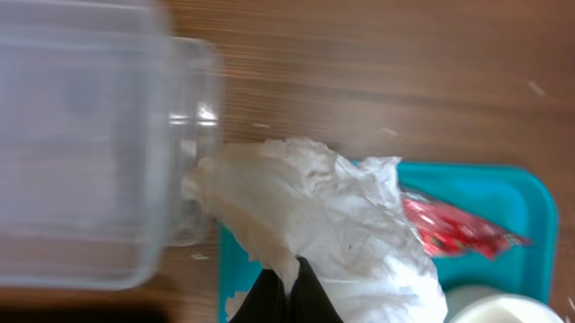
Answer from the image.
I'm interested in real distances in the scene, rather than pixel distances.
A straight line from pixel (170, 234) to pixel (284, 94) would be 173 millimeters long.
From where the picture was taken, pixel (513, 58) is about 278 millimeters away.
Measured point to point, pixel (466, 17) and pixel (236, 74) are 219 millimeters apart.
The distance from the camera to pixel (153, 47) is 280 millimeters.
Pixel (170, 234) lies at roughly 292 millimeters from the camera.
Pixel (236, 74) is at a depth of 283 millimeters.
